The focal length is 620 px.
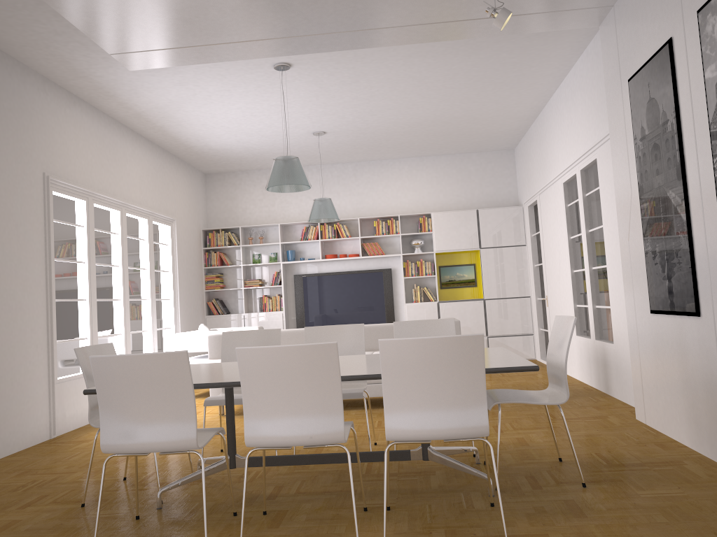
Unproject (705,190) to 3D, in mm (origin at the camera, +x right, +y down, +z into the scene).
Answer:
(2044, -383, 3657)

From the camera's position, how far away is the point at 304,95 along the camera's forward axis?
7138 millimetres

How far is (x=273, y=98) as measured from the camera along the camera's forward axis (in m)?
7.19

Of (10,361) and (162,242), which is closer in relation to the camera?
(10,361)

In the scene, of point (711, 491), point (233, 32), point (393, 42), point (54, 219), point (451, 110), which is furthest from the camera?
point (451, 110)

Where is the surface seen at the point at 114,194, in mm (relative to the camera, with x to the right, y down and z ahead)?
(-2914, -727, 7415)

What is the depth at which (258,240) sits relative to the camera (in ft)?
35.1

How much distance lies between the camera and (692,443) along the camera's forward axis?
13.3 feet

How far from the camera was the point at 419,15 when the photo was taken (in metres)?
4.90

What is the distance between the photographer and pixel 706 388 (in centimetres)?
381

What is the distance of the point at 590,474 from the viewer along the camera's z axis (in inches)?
144

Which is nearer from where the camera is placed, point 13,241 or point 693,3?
point 693,3

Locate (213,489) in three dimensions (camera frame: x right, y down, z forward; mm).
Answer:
(-895, 1448, 3843)

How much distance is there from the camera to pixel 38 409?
18.5ft

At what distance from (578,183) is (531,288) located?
3.22m

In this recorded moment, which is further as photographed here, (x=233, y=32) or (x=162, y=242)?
(x=162, y=242)

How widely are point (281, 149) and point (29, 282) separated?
471cm

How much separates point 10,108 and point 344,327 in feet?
11.8

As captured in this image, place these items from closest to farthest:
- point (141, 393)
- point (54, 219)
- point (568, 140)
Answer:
point (141, 393) < point (54, 219) < point (568, 140)

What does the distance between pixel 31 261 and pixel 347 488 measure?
379 centimetres

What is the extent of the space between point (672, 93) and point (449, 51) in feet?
8.56

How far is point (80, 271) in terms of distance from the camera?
261 inches

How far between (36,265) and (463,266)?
260 inches
